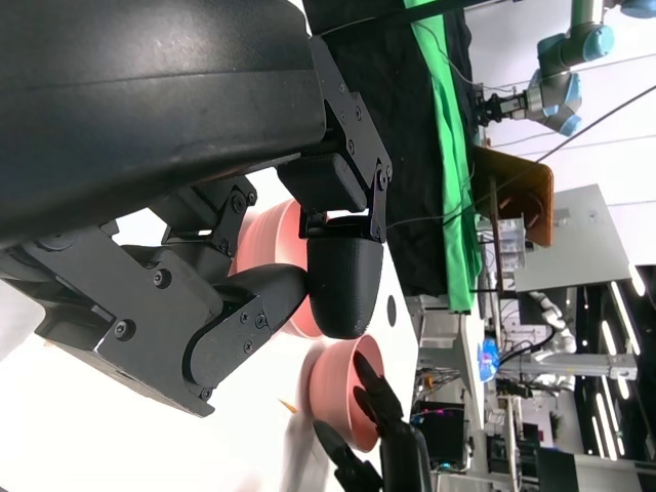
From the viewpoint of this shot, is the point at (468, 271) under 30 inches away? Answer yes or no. no
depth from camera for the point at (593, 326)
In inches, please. About 183.6 inches.
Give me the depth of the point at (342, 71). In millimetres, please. Approximately 882 millimetres.
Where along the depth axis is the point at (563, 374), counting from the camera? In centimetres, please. Its depth is about 270.3 centimetres.
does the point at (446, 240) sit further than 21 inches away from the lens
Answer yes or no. yes
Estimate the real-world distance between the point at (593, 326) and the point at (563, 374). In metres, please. ~2.453 metres
